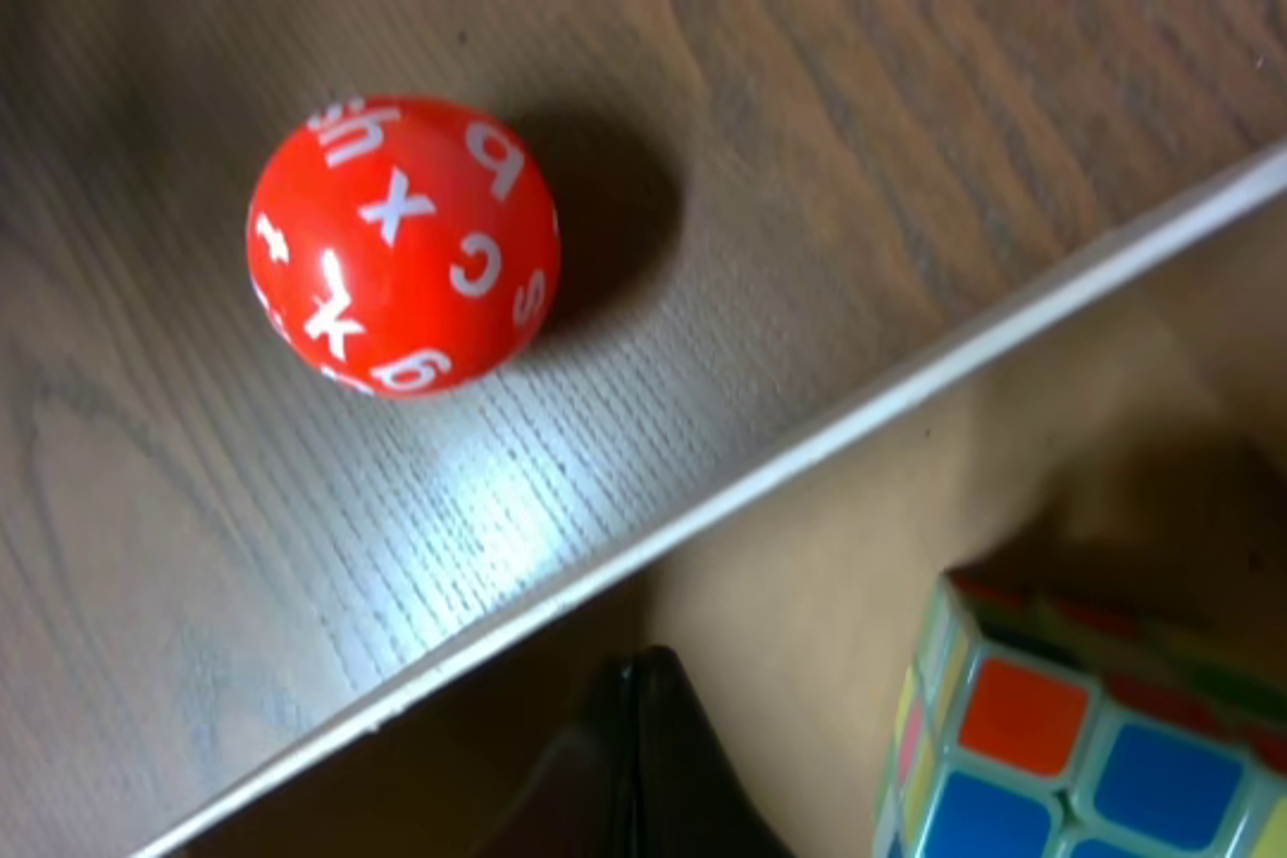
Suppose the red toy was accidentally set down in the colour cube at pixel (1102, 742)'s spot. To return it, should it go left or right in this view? left
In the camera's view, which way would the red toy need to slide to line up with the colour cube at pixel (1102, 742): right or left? right
